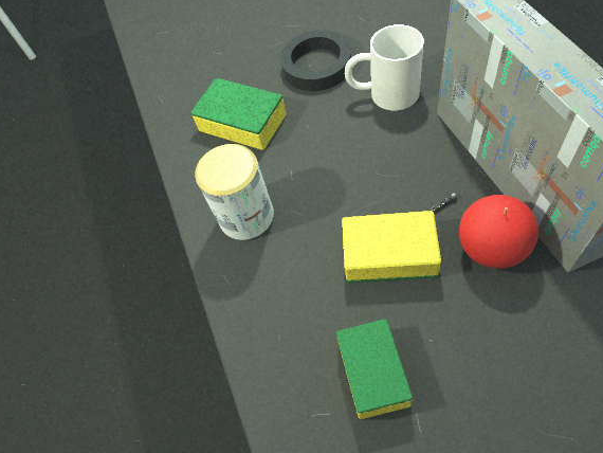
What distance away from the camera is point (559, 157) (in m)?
0.514

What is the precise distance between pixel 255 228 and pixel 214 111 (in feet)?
0.660

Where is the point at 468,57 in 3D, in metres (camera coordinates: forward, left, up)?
(0.594, -0.190, 0.192)

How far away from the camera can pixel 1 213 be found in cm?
158.4

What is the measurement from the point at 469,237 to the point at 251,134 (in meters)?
0.327

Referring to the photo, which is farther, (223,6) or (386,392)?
(223,6)

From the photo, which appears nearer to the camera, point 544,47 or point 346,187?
point 544,47

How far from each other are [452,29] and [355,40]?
0.256 m

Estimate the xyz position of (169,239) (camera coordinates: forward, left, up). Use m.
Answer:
(1.446, 0.372, -0.038)

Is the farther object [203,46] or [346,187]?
[203,46]

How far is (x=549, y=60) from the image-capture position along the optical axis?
50.2 centimetres

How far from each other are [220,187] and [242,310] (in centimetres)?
15.1

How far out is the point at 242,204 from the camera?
0.598 meters

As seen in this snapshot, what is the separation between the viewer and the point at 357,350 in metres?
0.536

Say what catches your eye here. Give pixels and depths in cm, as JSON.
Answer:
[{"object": "mug", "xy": [391, 74], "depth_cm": 68.8}, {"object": "sponge", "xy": [239, 113], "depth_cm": 72.8}, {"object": "can", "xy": [235, 191], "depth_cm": 57.5}]

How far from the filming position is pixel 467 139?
67.8cm

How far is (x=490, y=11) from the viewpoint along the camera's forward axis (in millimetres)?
549

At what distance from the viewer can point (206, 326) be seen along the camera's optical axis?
4.249 feet
